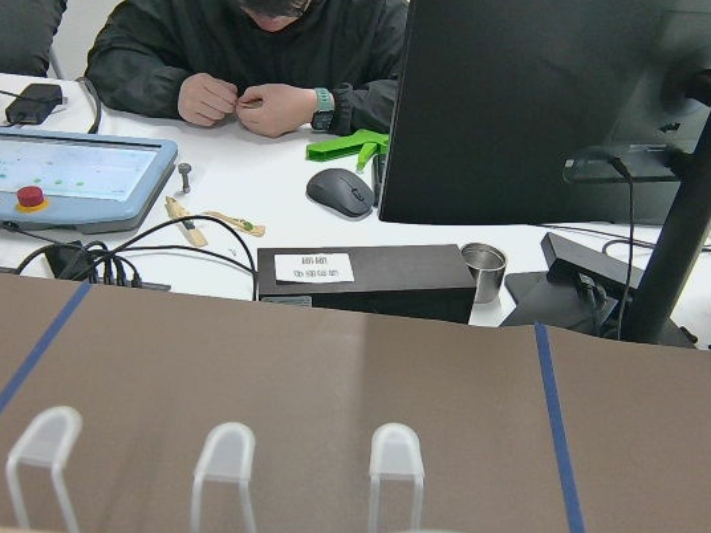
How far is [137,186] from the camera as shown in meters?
0.817

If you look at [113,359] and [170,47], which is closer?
[113,359]

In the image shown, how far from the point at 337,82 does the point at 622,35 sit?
685 mm

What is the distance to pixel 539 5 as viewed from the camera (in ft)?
1.561

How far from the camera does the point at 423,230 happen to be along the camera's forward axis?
2.752 ft

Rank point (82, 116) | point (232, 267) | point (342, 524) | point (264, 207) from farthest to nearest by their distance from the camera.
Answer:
point (82, 116) > point (264, 207) > point (232, 267) > point (342, 524)

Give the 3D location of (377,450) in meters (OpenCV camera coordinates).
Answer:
(0.008, 0.071, 0.237)

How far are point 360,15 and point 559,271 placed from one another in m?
0.615

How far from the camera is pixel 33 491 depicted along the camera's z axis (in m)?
0.383

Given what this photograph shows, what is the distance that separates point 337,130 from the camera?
3.400 ft

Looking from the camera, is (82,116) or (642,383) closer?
(642,383)

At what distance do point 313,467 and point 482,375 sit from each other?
15.7 centimetres

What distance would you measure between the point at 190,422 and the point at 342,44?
0.835 metres

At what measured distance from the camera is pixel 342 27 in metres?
1.081

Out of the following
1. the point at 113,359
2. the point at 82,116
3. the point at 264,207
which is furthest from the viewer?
the point at 82,116

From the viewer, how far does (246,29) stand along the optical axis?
1091 mm

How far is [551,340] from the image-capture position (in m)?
0.520

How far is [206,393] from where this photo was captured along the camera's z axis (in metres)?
0.454

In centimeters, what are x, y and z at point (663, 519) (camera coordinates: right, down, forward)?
(20.1, 16.5, 39.5)

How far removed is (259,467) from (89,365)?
0.161 metres

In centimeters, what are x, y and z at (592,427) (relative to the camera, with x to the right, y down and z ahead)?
(17.6, 12.0, 45.2)

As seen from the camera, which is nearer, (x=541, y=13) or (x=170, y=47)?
(x=541, y=13)

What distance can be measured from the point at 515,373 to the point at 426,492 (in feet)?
0.450
